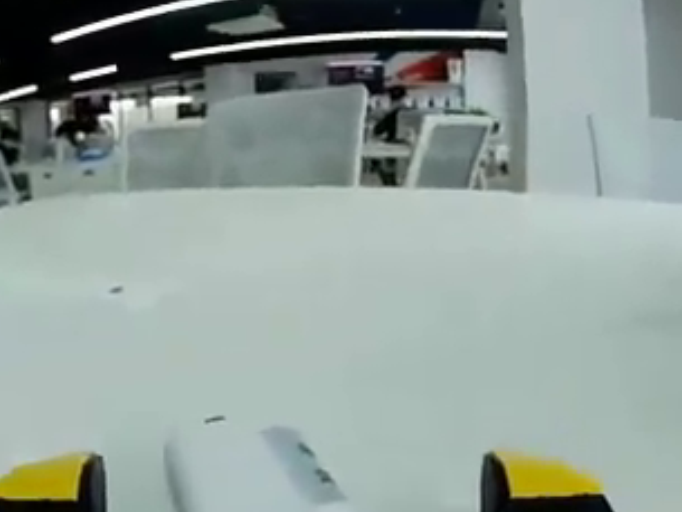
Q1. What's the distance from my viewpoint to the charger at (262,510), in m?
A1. 0.08m

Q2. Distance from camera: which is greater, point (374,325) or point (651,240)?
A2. point (651,240)

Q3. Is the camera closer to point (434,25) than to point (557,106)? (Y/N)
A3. N

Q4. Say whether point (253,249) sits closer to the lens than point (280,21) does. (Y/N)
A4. Y

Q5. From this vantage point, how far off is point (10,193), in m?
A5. 2.82m

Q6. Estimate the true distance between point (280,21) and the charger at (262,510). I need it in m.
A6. 5.24m

